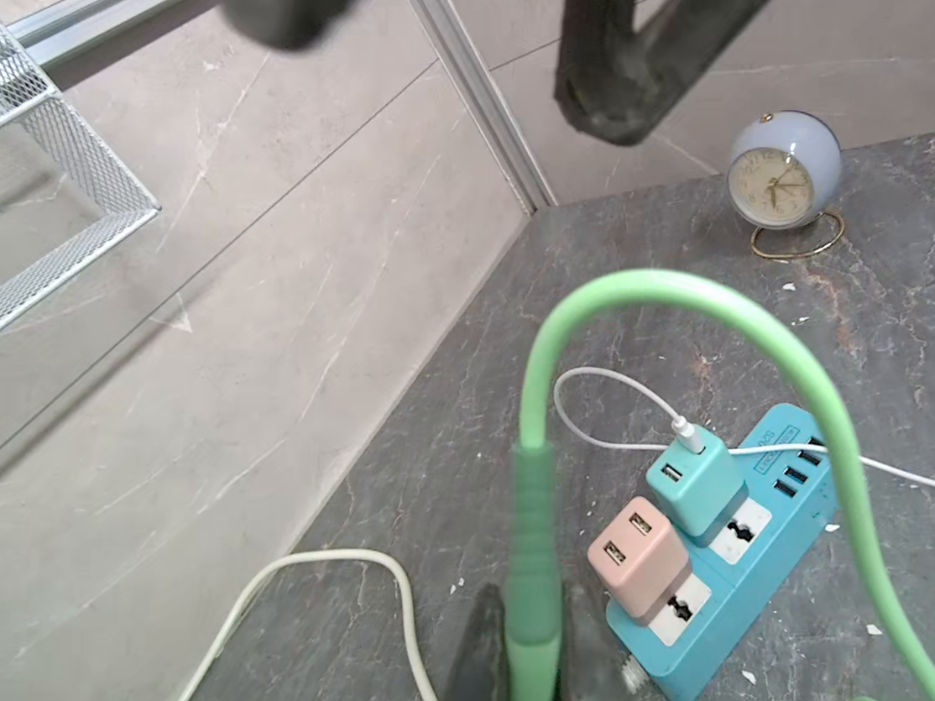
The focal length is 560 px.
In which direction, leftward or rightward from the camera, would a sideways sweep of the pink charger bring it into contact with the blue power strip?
rightward
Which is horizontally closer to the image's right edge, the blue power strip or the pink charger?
the blue power strip
